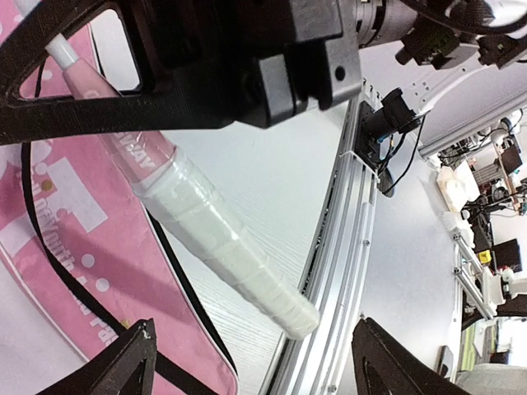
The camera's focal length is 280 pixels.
Operator: Does the black strap @ (x=182, y=378) come before or after the image centre in a left-to-right scan?
Robot: before
Operator: If the black strap @ (x=182, y=378) were slid right in the camera's view with the gripper held still, would the two get closer?
Robot: yes
Operator: Compared with the spot now at the image centre, does the pink bag @ (x=101, y=242) slip out of the picture earlier or later when the camera turns left?
Robot: later
